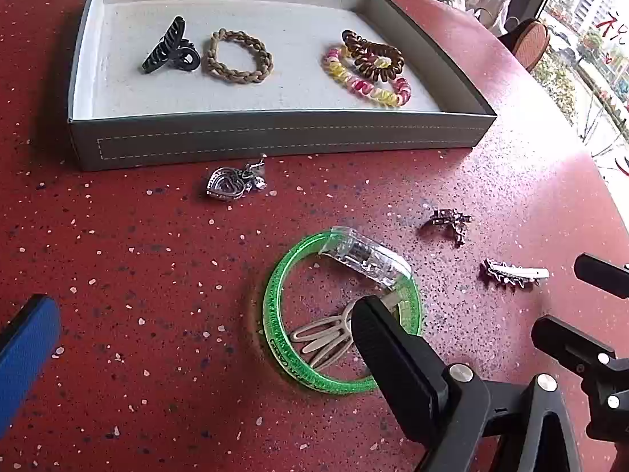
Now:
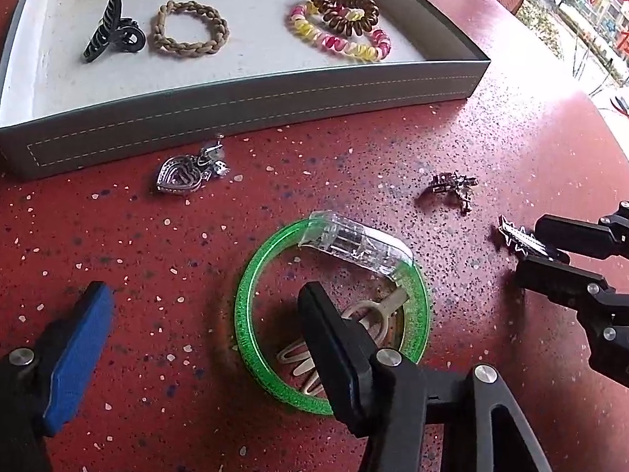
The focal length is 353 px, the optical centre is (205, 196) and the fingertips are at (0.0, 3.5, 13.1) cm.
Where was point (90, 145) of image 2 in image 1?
[150, 147]
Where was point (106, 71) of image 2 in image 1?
[163, 84]
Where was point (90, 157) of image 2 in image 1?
[149, 158]
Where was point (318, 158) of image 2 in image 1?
[340, 185]
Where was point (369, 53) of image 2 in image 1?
[391, 99]
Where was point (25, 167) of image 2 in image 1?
[88, 158]
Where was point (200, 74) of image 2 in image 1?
[246, 100]
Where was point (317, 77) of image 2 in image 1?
[346, 116]
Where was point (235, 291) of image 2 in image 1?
[265, 285]
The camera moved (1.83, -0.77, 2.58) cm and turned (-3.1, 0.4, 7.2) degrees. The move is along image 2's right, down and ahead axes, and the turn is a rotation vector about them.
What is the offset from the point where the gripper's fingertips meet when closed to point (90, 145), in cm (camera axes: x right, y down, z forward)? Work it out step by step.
Same point in image 1: (150, 147)
Lens distortion: too large to triangulate
Estimated depth: about 14.4 cm
Right of the camera: about -4.9 cm
Down from the camera: about -2.2 cm
From the fingertips = (right, down, depth) - fingertips = (-4.9, -2.2, 14.4) - (0.0, 3.5, 13.1) = (-4.9, -5.7, 1.3) cm
Between the fingers? no
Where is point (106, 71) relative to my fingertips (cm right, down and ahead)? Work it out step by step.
Same point in image 1: (163, 84)
Lens distortion: too large to triangulate
Estimated depth: about 18.9 cm
Right of the camera: about -5.7 cm
Down from the camera: about -7.2 cm
From the fingertips = (right, down, depth) - fingertips = (-5.7, -7.2, 18.9) - (0.0, 3.5, 13.1) = (-5.7, -10.7, 5.8) cm
Between the fingers? no
